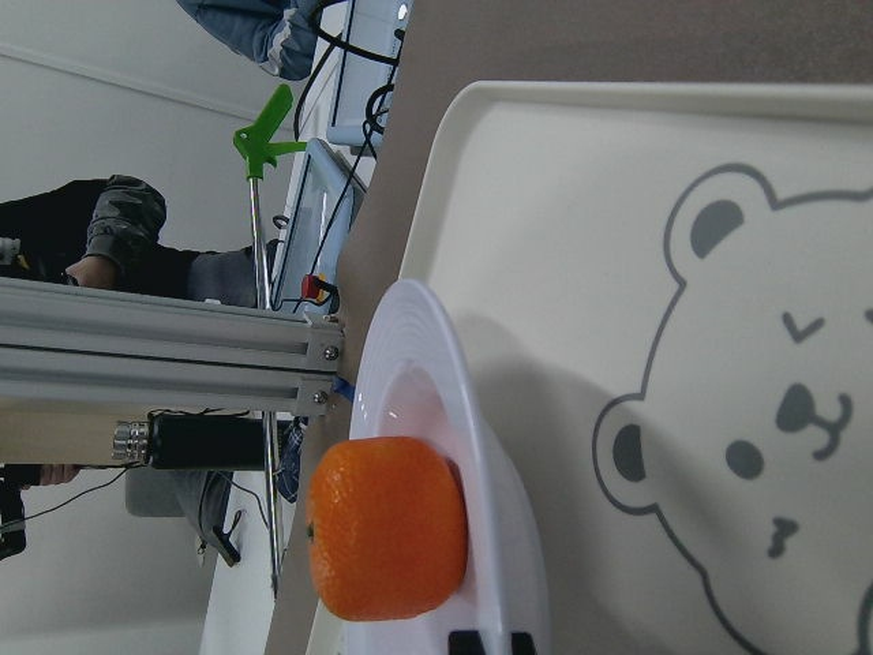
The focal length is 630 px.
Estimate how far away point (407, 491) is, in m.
0.192
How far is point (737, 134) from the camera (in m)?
0.171
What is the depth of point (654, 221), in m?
0.194
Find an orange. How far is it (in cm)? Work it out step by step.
Position in the image: (386, 517)
Opposite edges: (379, 437), (394, 619)
Size in pixels = sqrt((394 - 379)^2 + (619 - 437)^2) = 183 px
Actual size ≈ 5.5 cm
Distance from the camera = focal length * actual size / size in pixels = 630 * 5.5 / 183 = 18.9 cm
